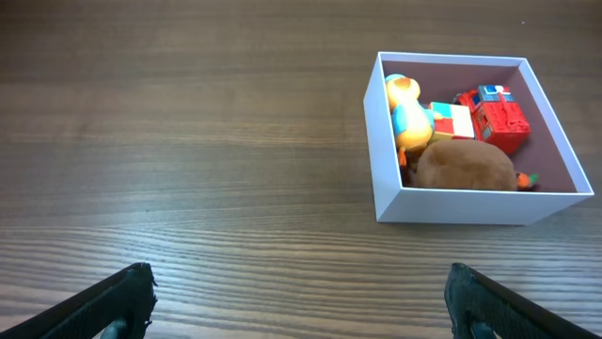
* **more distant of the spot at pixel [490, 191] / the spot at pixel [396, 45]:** The spot at pixel [396, 45]
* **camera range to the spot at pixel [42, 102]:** 17.5 inches
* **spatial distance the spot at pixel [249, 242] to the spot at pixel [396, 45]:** 16.0 inches
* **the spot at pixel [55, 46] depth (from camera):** 19.7 inches
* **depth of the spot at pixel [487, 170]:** 12.4 inches
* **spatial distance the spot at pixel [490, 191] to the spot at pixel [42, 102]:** 23.4 inches
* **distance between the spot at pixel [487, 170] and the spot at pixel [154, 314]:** 14.8 inches
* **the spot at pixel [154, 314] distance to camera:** 12.4 inches
